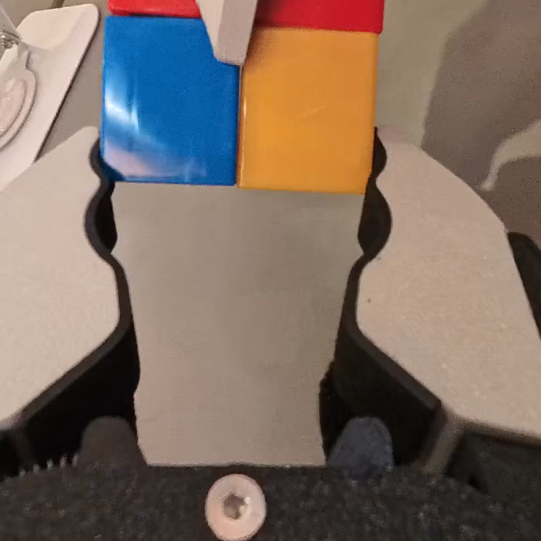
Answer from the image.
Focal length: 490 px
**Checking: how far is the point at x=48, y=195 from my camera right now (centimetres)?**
9.5 centimetres.

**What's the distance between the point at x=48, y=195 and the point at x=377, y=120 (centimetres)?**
16.4 centimetres.

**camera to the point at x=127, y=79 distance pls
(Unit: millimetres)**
104 millimetres.

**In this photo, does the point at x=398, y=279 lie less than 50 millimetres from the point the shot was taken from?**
Nope.

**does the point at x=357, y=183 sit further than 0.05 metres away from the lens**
Yep.

